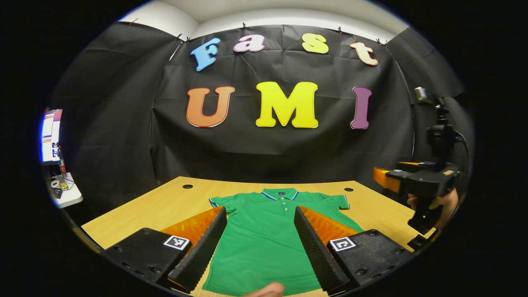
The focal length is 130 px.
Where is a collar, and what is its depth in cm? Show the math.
Pixel: (290, 193)
Edge pixels: (262, 194), (298, 194)
Apparent size = 298 - 262 = 36 px
Actual size ≈ 15.6 cm
Depth = focal length · actual size / apparent size = 130 · 15.6 / 36 = 56.3 cm
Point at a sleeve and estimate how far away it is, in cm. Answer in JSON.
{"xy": [338, 201], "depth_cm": 42.9}
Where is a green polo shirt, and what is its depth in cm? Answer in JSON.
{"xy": [262, 250], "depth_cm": 23.9}
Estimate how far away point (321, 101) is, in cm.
64.8
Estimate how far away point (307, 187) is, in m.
0.62
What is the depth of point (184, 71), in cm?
67.0
